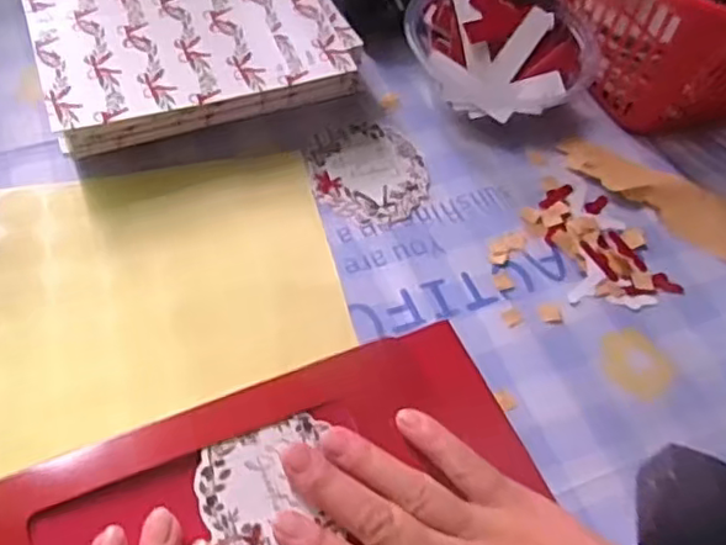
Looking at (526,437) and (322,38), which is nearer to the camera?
(526,437)

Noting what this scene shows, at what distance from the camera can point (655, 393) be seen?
37.9cm

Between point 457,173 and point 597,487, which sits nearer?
point 597,487

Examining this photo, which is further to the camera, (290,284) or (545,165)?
(545,165)

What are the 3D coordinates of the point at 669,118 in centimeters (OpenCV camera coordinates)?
(18.7, -9.6, 46.2)

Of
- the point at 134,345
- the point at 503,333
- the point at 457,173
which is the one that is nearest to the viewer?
the point at 134,345

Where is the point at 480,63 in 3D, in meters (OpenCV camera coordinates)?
(0.070, -0.129, 0.444)

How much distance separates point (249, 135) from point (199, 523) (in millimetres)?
227

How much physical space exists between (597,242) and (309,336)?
0.17 metres

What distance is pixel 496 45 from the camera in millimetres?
448

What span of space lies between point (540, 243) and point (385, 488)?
0.17 metres

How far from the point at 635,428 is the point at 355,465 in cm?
14.2

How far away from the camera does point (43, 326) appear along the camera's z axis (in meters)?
0.34

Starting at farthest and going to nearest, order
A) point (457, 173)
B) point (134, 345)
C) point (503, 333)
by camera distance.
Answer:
point (457, 173), point (503, 333), point (134, 345)

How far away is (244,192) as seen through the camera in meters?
0.41

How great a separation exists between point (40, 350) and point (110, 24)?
0.20 m

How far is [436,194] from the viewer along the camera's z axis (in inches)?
16.71

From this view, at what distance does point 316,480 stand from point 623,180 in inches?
10.28

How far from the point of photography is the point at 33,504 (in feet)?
0.97

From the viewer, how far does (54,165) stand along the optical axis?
1.291ft

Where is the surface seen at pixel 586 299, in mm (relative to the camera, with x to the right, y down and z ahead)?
(116, 13, 400)

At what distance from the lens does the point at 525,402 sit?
369 mm

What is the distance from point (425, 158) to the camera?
0.43 metres
